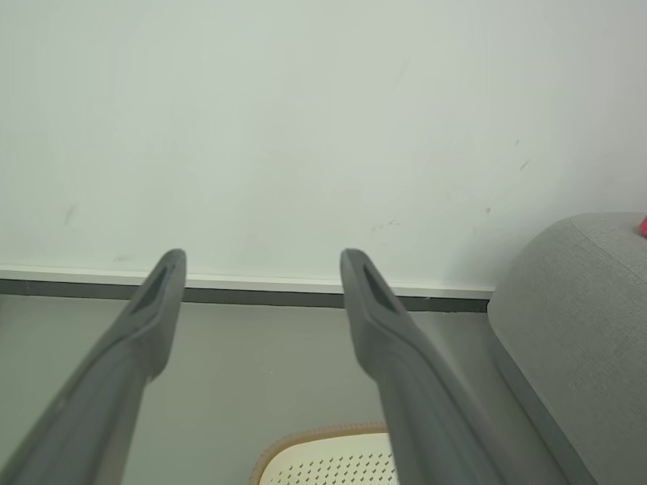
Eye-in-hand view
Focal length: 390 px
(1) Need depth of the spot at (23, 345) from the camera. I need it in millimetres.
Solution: I'd say 582 mm.
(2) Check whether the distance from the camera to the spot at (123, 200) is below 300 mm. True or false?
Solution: false
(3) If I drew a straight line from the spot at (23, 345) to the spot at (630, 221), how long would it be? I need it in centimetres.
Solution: Roughly 98.6 cm.
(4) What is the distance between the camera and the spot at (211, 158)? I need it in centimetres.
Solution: About 61.5 cm.
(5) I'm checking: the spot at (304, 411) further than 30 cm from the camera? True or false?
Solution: true
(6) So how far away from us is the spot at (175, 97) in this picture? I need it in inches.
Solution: It's roughly 21.8 in from the lens.
